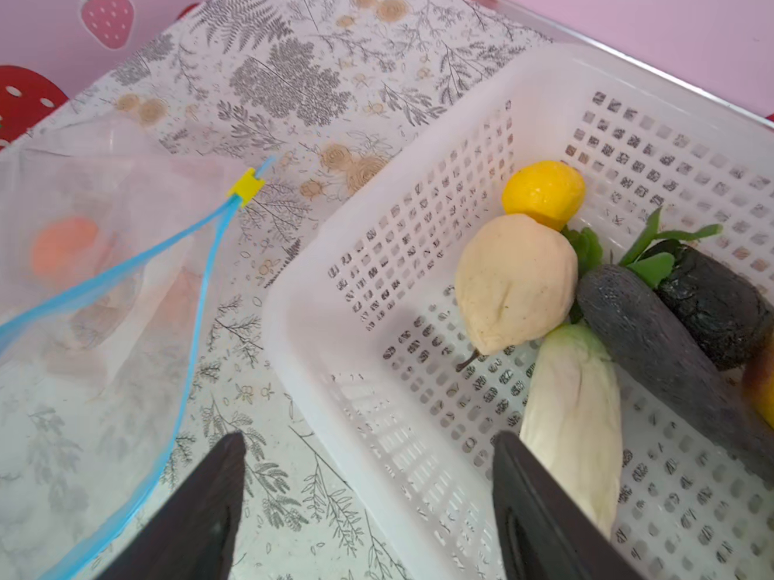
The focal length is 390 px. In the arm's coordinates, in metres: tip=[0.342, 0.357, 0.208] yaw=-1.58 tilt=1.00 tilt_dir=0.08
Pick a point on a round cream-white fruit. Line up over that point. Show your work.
Round cream-white fruit: at (516, 273)
Spot straight below the gripper: (396, 466)
Offset right in the image ~ 0.075 m
Offset up in the image ~ 0.095 m
Image right, in the arm's axes = (cos(yaw), sin(yaw)) = (cos(-1.58), sin(-1.58)) = (-0.009, -1.000)
Image up, in the arm's axes = (-sin(yaw), cos(yaw)) = (1.000, -0.009)
Move = offset right * image right + offset up * image up = 0.075 * (-0.009, -1.000) + 0.095 * (1.000, -0.009) = (0.094, -0.076) m
New position = tip + move = (0.342, 0.357) + (0.094, -0.076) = (0.436, 0.281) m
Length of the move = sqrt(0.094**2 + (-0.076)**2) = 0.121 m
Lined up before moving (within 0.02 m)? 0.121 >= 0.02, so no
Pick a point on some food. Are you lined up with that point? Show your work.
Food: at (570, 421)
Spot straight below the gripper: (396, 466)
Offset right in the image ~ 0.095 m
Offset up in the image ~ 0.021 m
Image right, in the arm's axes = (cos(yaw), sin(yaw)) = (cos(-1.58), sin(-1.58)) = (-0.009, -1.000)
Image up, in the arm's axes = (-sin(yaw), cos(yaw)) = (1.000, -0.009)
Move = offset right * image right + offset up * image up = 0.095 * (-0.009, -1.000) + 0.021 * (1.000, -0.009) = (0.020, -0.095) m
New position = tip + move = (0.342, 0.357) + (0.020, -0.095) = (0.362, 0.262) m
Length of the move = sqrt(0.020**2 + (-0.095)**2) = 0.097 m
Lined up (within 0.02 m)? 0.097 >= 0.02, so no
